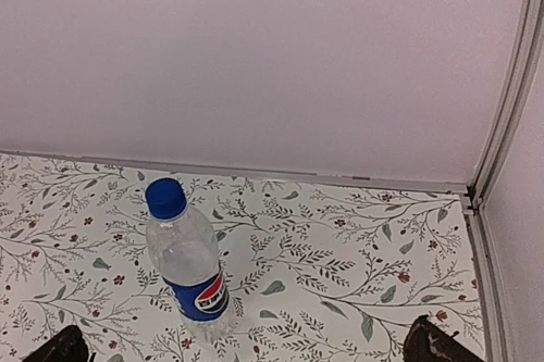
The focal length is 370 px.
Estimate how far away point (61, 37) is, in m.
0.561
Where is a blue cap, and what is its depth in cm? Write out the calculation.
Pixel: (165, 198)
Endpoints: (159, 180), (172, 219)
Span in pixels = √((172 − 159)² + (219 − 180)²) = 41 px
Physical span ≈ 3.2 cm
Distance = focal length × physical span ÷ span in pixels = 370 × 3.2 ÷ 41 = 28.9 cm
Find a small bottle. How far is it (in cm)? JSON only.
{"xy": [182, 241], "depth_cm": 29.2}
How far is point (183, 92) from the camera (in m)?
0.582
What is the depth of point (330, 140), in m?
0.578
